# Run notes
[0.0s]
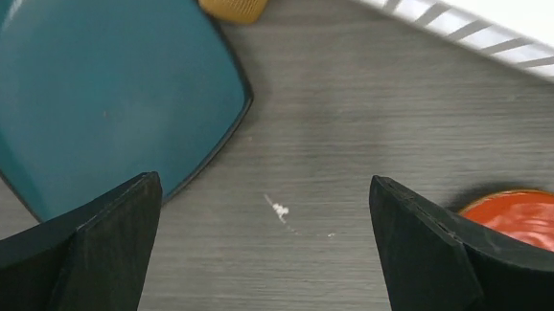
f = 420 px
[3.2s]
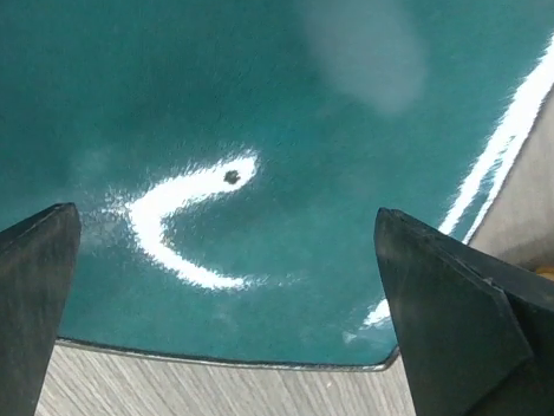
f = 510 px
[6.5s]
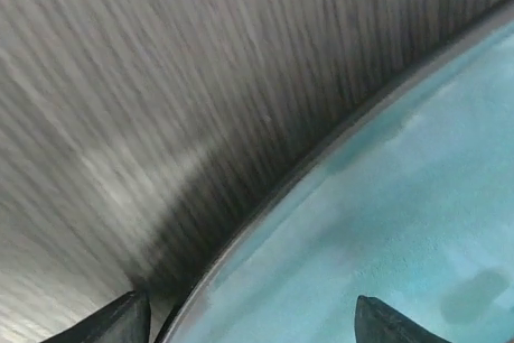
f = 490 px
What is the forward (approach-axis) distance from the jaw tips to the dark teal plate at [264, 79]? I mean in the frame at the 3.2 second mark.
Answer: About 4.4 cm
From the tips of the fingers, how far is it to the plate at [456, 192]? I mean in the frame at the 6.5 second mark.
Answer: About 6.9 cm
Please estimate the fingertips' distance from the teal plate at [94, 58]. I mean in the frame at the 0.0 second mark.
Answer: About 19.3 cm
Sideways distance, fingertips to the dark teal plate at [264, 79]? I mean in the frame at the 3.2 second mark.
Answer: Right 1.4 cm
